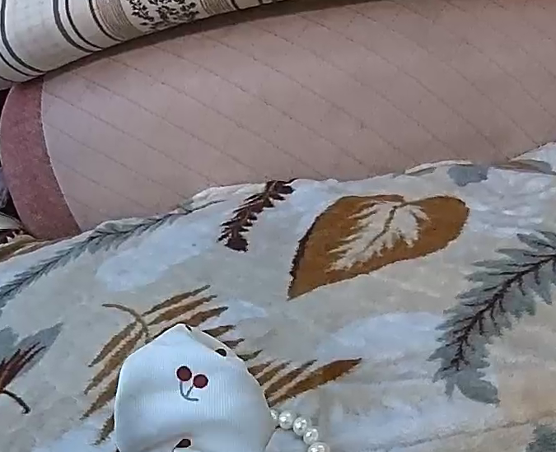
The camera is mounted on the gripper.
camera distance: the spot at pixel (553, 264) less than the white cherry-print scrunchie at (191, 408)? no
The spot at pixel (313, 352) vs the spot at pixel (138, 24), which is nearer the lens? Pretty sure it's the spot at pixel (313, 352).
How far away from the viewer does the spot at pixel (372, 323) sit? It's about 288 mm away.
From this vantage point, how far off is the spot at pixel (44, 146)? It's about 534 mm away.
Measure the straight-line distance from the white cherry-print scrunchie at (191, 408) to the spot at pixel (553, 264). 288 mm
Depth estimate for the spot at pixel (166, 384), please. Maybe 102 mm.
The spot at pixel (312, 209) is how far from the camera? It's roughly 426 mm from the lens.
